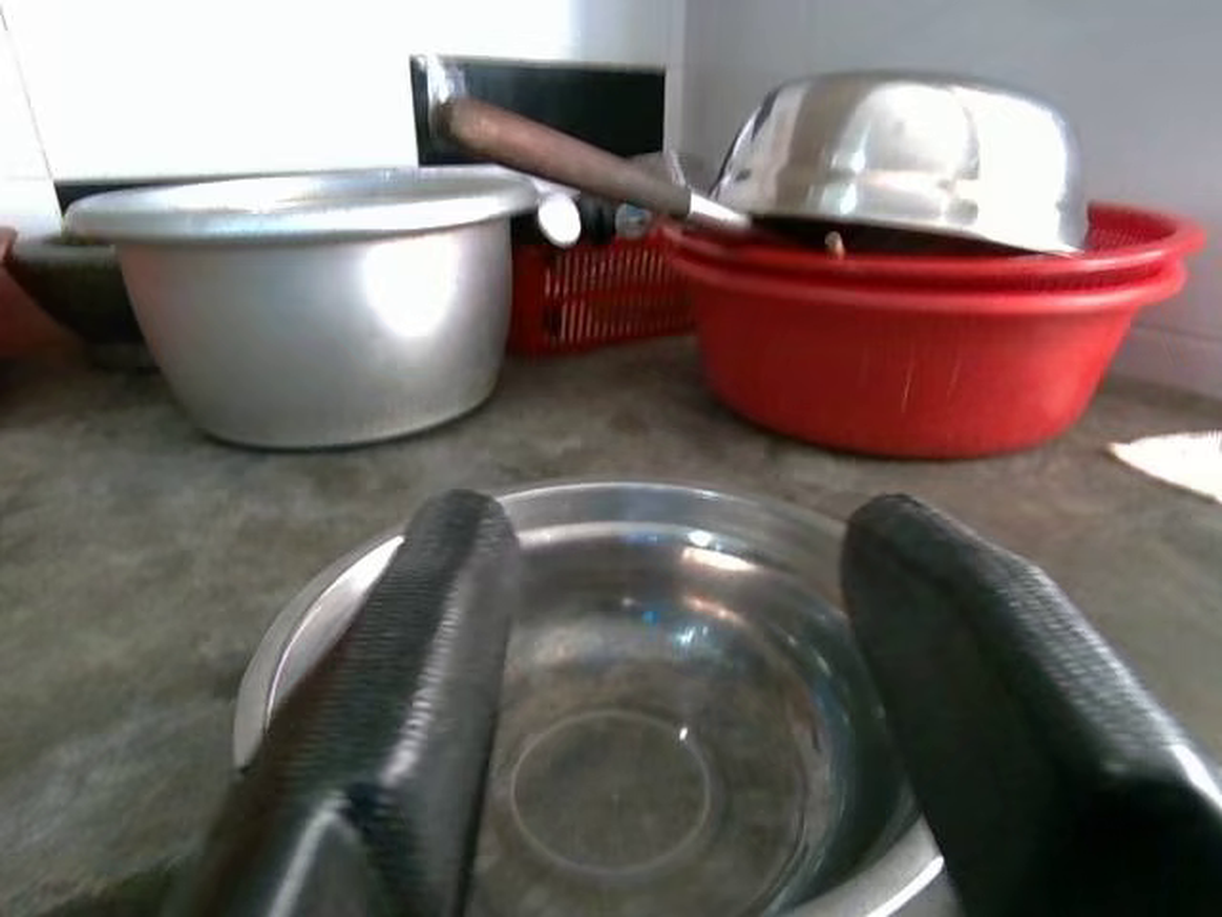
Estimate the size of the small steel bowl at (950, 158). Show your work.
Actual span: about 16.8 cm
Edges: (739, 132), (1078, 174)
Span in pixels = sqrt((1078 - 739)^2 + (174 - 132)^2) = 342 px
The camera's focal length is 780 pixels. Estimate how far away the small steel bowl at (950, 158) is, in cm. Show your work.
Distance from the camera = focal length * actual span / span in pixels = 780 * 16.8 / 342 = 38.3 cm
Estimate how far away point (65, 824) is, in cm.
19.1
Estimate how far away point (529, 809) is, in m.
0.19
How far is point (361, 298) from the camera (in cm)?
36.0
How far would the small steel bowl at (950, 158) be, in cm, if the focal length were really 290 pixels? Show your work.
Distance from the camera = focal length * actual span / span in pixels = 290 * 16.8 / 342 = 14.2 cm
